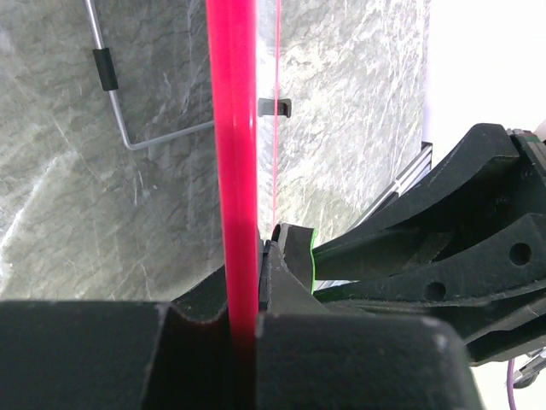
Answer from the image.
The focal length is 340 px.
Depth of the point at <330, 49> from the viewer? about 412mm
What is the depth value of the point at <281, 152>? about 398mm
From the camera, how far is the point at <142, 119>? about 263mm
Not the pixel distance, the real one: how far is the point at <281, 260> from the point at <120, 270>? about 220mm
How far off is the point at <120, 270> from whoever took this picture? about 286mm
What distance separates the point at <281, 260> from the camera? about 116mm
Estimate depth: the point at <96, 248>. about 265mm
